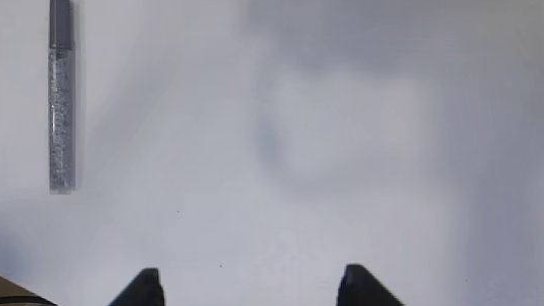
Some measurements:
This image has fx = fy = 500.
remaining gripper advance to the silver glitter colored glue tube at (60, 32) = 247 millimeters
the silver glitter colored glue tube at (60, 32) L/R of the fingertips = left
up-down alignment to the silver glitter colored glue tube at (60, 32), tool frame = 22 millimeters up
